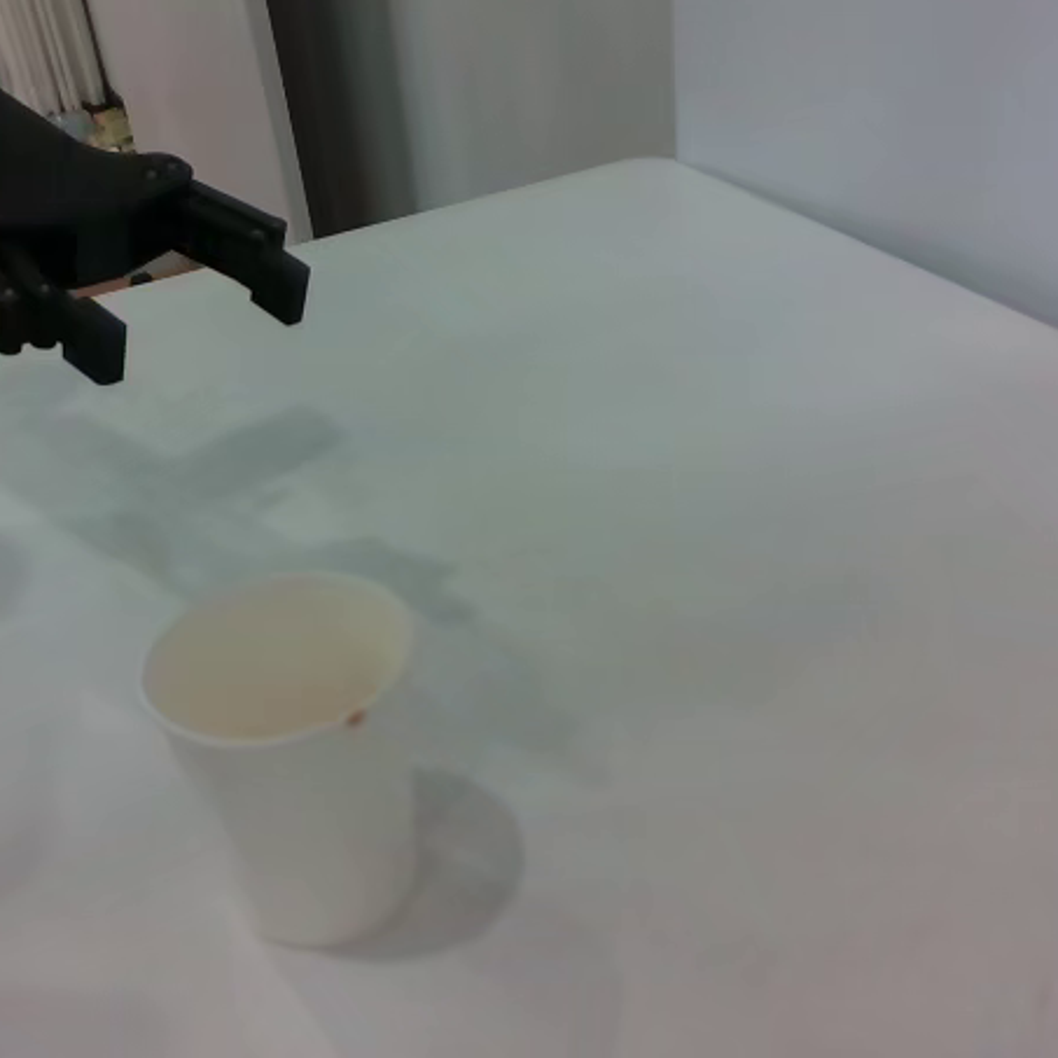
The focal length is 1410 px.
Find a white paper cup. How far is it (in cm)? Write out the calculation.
Location: (274, 683)
Edges: (277, 578), (281, 942)
Apparent size = √((281 - 277)² + (942 - 578)²) = 364 px
Actual size ≈ 10.1 cm
Depth = focal length · actual size / apparent size = 1410 · 10.1 / 364 = 39.1 cm
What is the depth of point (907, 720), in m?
0.447
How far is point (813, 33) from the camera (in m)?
0.788
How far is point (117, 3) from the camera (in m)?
2.634
